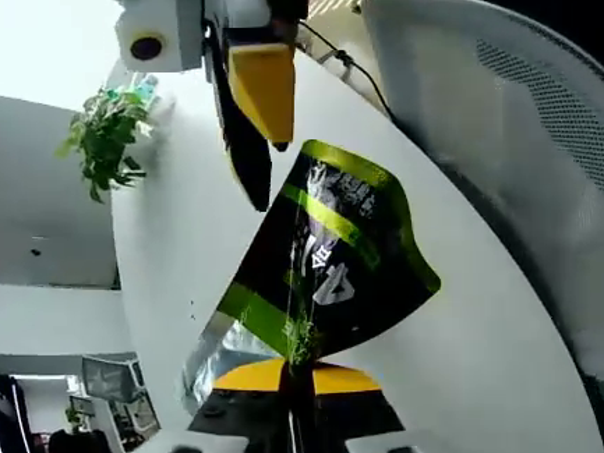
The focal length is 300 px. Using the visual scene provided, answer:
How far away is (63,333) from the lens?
6.302 feet

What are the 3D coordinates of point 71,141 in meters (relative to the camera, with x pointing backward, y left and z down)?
(-0.782, 0.816, -0.308)

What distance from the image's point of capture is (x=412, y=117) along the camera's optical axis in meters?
0.342

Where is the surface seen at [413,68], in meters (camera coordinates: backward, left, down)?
(-0.258, -0.117, -0.163)

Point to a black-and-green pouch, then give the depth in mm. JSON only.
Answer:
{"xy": [325, 264], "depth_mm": 104}

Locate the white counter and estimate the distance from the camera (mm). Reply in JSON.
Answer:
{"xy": [493, 354], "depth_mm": 264}

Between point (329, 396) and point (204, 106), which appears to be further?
point (204, 106)

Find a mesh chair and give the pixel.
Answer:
(547, 159)

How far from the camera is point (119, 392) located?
1.638 meters

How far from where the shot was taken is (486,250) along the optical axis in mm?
289

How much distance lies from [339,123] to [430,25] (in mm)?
256

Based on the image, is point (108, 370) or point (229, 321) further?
point (108, 370)

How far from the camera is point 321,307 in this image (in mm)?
103

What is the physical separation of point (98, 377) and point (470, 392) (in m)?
2.303

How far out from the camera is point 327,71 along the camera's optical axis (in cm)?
46.2

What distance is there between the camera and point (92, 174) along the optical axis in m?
0.806

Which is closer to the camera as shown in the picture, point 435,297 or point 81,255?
point 435,297

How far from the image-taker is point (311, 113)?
0.477 meters

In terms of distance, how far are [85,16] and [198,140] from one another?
1.898 metres

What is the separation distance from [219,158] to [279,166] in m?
0.209
